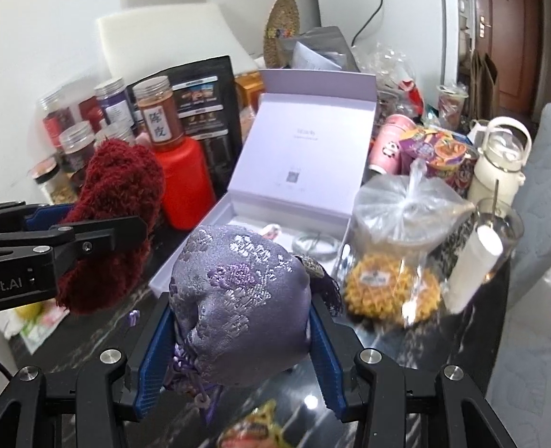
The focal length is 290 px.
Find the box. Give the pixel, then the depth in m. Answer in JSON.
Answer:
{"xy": [295, 162], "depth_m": 0.482}

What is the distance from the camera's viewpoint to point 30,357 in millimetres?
330

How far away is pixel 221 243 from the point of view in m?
0.098

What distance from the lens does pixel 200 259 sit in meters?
0.096

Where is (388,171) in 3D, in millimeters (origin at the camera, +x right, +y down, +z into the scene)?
(215, -97, 520)

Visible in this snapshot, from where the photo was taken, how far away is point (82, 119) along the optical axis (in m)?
0.447

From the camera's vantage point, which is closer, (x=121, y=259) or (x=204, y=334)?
(x=204, y=334)

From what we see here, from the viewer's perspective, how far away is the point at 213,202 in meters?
0.538

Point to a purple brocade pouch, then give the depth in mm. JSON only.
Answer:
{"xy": [242, 306], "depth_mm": 90}

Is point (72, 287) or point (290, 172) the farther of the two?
point (290, 172)

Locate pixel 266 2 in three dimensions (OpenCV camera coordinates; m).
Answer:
(-0.007, -0.697, 0.737)

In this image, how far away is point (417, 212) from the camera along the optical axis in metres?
0.361

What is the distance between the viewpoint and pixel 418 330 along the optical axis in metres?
0.344

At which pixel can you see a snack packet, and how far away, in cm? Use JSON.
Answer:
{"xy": [252, 444], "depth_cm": 22.8}

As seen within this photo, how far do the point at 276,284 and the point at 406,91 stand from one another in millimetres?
792

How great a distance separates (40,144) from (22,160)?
0.154ft

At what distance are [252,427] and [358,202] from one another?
320 mm

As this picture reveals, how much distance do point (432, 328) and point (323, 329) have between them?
33.6 cm

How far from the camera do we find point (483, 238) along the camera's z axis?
28.2cm

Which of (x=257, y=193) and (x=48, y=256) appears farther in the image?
(x=257, y=193)
